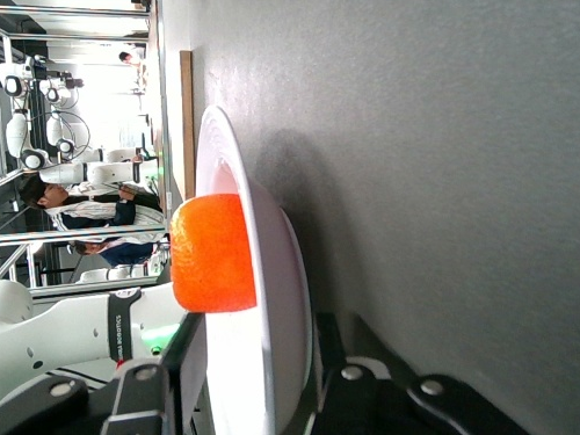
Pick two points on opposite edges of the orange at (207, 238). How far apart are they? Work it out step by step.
Real size ≈ 6.0 cm
Edges: (202, 196), (216, 311)
Size in pixels = √((216 - 202)² + (311 - 196)²) = 116 px
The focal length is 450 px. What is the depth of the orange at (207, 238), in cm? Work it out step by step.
Distance from the camera = focal length × real size / size in pixels = 450 × 6.0 / 116 = 23.3 cm
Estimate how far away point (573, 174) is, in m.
0.077
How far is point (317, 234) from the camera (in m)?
0.195
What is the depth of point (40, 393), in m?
0.107
